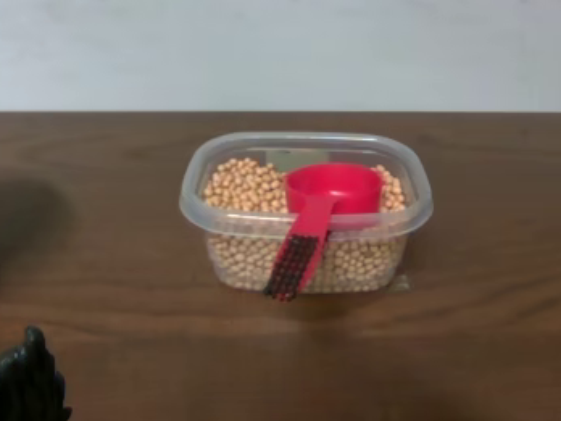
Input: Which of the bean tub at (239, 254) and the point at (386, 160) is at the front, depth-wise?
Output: bean tub at (239, 254)
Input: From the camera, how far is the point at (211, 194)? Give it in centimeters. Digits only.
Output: 35.0
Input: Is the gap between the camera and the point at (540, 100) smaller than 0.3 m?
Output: nope
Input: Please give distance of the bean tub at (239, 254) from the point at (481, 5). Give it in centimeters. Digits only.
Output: 41.2
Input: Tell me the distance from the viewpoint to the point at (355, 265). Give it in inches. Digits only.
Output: 12.7
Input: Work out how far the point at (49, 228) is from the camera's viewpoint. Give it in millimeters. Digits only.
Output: 418
